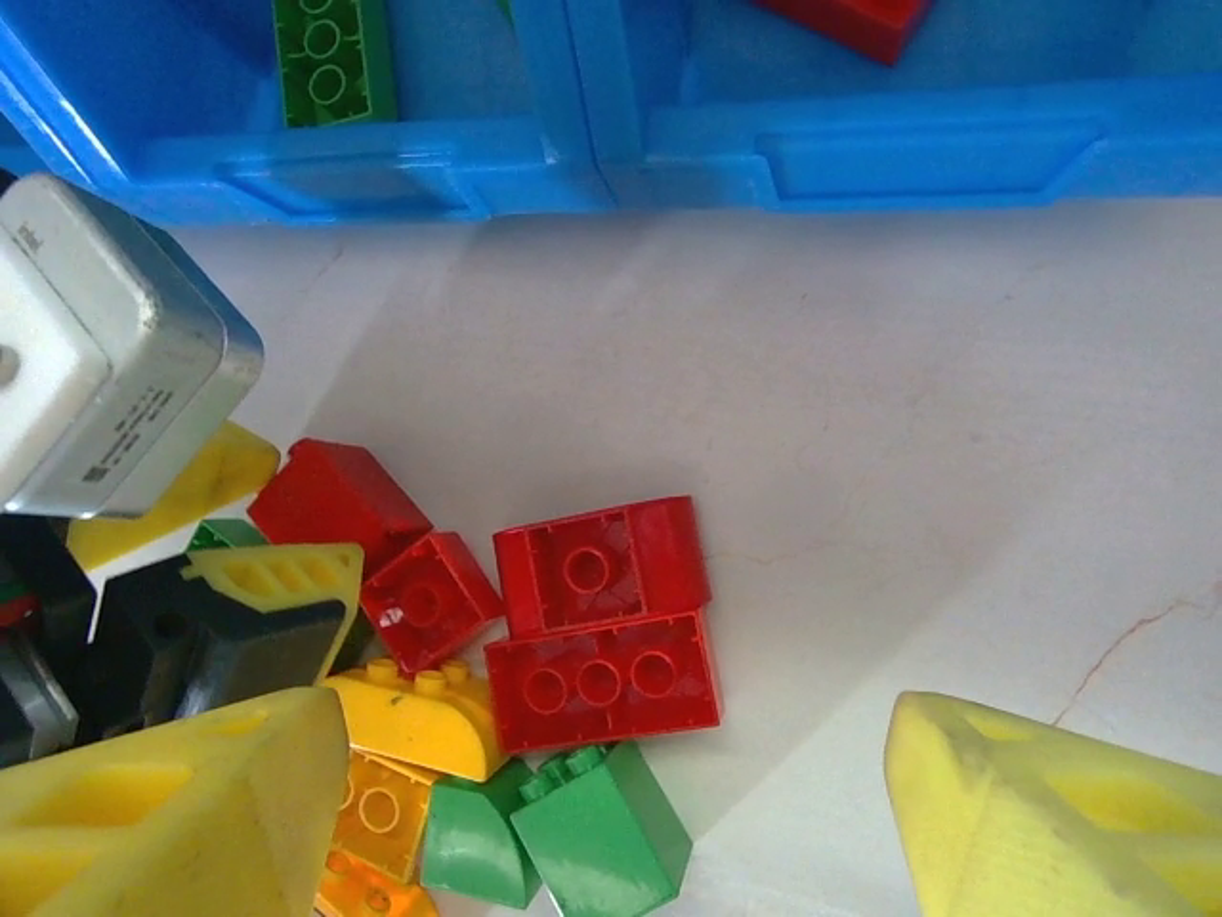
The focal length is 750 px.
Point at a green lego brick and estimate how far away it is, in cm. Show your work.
Position in the image: (600, 830)
Edge pixels: (539, 869), (666, 798)
Size in the image = sqrt((666 - 539)^2 + (869 - 798)^2) = 145 px
Physical size ≈ 4.1 cm
Depth = focal length * physical size / size in the image = 750 * 4.1 / 145 = 21.2 cm
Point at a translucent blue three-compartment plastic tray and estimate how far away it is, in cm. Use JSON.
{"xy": [592, 106], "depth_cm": 17.3}
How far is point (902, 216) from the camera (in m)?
0.221
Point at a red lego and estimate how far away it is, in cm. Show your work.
Position in the image: (625, 562)
Edge pixels: (503, 585), (701, 550)
Size in the image = sqrt((701 - 503)^2 + (585 - 550)^2) = 201 px
Physical size ≈ 5.9 cm
Depth = focal length * physical size / size in the image = 750 * 5.9 / 201 = 22.0 cm
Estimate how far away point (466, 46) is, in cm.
25.4
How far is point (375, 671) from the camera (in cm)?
22.1
